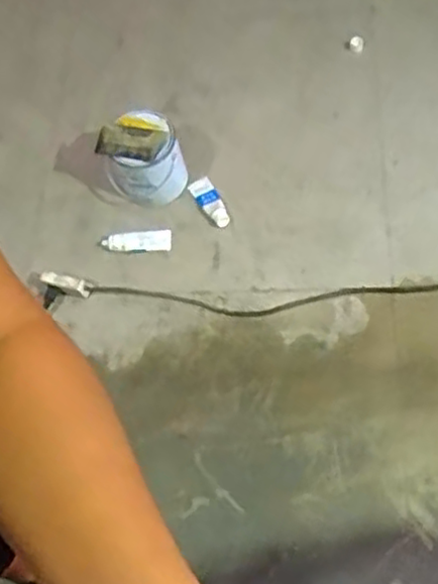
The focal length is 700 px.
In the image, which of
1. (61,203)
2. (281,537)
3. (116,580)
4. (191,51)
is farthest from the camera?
(191,51)

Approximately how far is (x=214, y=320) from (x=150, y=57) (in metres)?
0.591

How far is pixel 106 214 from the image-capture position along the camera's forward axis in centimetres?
146.3

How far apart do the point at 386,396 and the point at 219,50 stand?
907mm

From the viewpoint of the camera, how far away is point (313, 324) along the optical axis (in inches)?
53.08

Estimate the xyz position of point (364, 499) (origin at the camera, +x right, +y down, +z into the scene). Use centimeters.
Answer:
(26.0, 37.1, 121.9)

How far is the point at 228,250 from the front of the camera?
4.593ft

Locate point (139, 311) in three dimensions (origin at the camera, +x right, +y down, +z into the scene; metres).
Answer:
(-0.155, 0.039, 1.398)

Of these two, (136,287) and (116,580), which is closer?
(116,580)

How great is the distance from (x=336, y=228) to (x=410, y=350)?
0.913ft

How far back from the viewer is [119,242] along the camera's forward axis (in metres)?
1.438

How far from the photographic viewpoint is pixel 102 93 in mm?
1548

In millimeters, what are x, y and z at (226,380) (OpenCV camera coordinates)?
(15, 168, 1315)

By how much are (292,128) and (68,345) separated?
127.7cm

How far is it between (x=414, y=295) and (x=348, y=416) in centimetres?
27.3

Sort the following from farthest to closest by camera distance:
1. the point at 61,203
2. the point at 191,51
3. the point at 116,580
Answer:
the point at 191,51 > the point at 61,203 > the point at 116,580

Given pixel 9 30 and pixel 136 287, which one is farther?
pixel 9 30

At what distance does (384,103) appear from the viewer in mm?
1484

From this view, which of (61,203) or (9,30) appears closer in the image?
(61,203)

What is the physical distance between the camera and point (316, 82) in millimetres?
1612

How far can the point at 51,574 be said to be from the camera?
0.362 meters

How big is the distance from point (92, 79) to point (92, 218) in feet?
1.123

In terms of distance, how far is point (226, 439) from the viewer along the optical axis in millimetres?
1284
